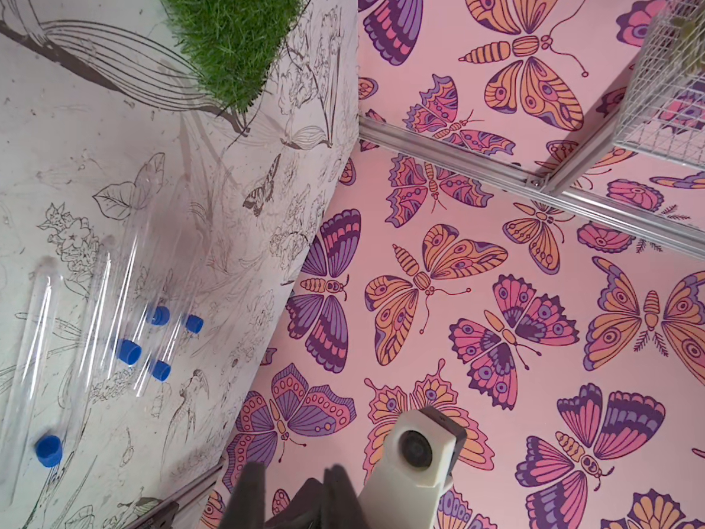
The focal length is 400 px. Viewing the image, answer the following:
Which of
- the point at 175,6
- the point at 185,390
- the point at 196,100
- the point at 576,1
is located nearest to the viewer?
the point at 175,6

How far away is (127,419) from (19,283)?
0.212 m

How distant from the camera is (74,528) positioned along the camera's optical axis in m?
0.334

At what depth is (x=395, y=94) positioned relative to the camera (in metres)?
0.786

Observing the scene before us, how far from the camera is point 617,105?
64.0 cm

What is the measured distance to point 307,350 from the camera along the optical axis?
2.711 feet

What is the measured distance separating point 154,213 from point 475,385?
2.278 ft

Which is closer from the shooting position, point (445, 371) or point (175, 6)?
point (175, 6)

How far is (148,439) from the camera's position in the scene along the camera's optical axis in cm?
41.4

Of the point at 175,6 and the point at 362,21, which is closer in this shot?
the point at 175,6

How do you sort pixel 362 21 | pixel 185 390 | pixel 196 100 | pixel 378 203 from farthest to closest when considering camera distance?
pixel 378 203 > pixel 362 21 > pixel 185 390 > pixel 196 100

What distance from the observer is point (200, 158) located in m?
0.322

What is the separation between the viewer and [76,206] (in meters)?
0.213

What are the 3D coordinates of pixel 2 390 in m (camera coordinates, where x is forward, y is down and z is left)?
(0.205, 0.069, 0.205)

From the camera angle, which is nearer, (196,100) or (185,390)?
(196,100)

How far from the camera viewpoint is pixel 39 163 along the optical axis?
181mm

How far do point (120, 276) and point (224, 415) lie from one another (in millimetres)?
467

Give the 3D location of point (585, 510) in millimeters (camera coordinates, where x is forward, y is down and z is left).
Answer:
(763, 401, -397)

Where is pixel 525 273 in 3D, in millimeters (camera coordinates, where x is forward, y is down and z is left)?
(850, 16, -334)

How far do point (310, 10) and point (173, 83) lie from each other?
0.754 feet

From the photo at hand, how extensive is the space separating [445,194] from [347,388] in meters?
0.434

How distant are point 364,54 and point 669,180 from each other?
54.6 cm

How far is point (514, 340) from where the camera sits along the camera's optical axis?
823 millimetres
